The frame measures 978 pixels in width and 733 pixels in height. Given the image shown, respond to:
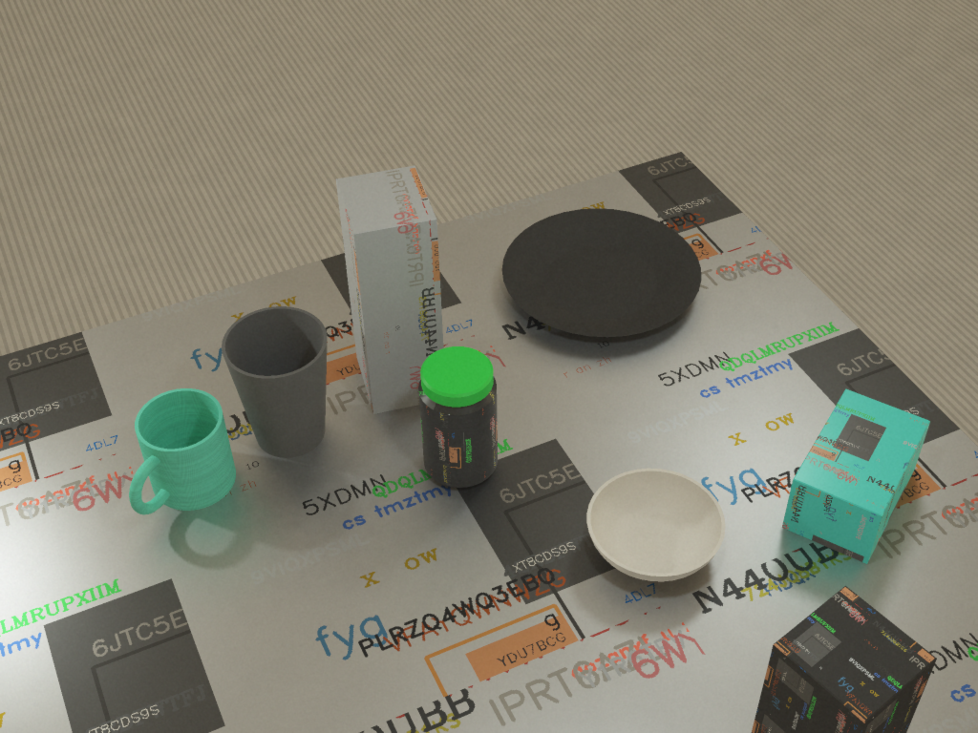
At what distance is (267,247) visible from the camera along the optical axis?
111.49 inches

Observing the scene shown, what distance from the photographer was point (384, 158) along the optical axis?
306.3cm

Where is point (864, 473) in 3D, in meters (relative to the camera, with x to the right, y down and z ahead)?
(0.303, 0.087, 1.045)

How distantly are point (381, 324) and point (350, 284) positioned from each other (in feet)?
0.218

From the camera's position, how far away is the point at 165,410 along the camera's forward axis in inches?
43.85

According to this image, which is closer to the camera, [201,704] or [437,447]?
[201,704]

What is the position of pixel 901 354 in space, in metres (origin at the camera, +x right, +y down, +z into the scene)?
(0.815, -0.024, 2.566)

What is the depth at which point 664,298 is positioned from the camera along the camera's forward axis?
4.205 feet

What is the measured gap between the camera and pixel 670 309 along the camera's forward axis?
1.260 metres

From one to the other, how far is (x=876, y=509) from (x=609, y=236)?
45.3 centimetres

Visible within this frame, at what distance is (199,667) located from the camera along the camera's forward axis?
99.7cm

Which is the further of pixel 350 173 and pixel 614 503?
pixel 350 173

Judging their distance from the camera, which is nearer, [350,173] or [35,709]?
[35,709]

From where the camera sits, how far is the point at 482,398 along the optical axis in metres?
1.054

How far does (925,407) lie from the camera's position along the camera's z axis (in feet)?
3.882

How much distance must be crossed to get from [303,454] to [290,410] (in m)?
0.067

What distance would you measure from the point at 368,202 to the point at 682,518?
1.216 ft
